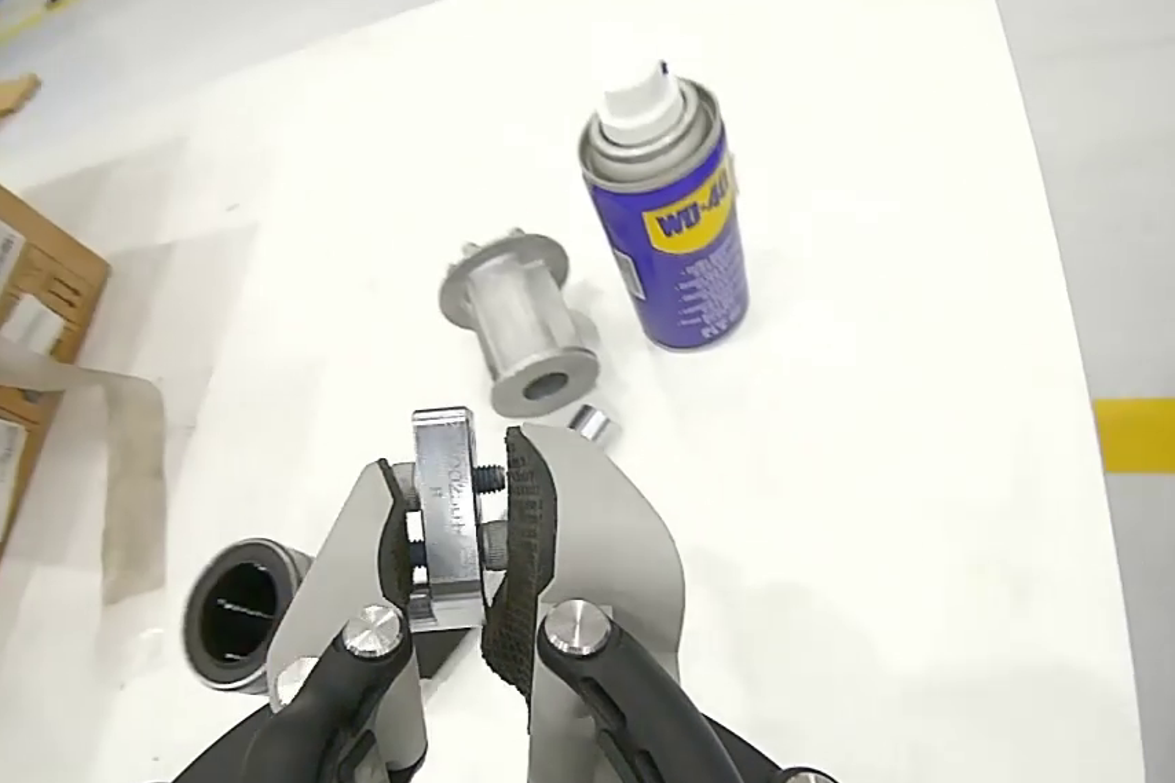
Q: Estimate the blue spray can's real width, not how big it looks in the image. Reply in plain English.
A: Somewhere near 4.2 centimeters.
